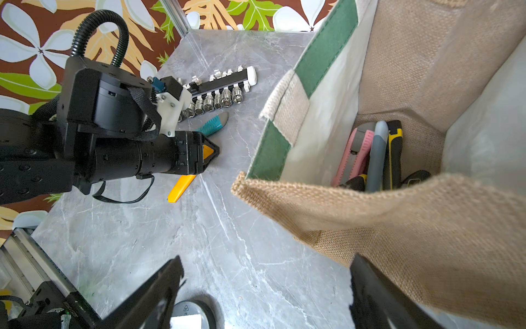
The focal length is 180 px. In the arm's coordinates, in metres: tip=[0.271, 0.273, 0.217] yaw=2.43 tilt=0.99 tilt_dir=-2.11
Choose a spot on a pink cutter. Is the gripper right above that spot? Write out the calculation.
Pink cutter: at (351, 168)
Where the gripper would land: (297, 271)
Gap right in the image: about 0.096 m
Gap up in the image: about 0.133 m
Image right, in the arm's axes = (cos(yaw), sin(yaw)) = (cos(2.43), sin(2.43)) = (-0.757, 0.653)
Image up, in the arm's axes = (-sin(yaw), cos(yaw)) = (-0.653, -0.757)
Move = gap right * image right + gap up * image up = 0.096 * (-0.757, 0.653) + 0.133 * (-0.653, -0.757) = (-0.160, -0.038) m
Target = tip + move = (0.271, 0.273) + (-0.160, -0.038) = (0.111, 0.235) m
Distance to move = sqrt((-0.160)^2 + (-0.038)^2) = 0.164 m
Lined up (within 0.02 m)? 0.164 >= 0.02, so no
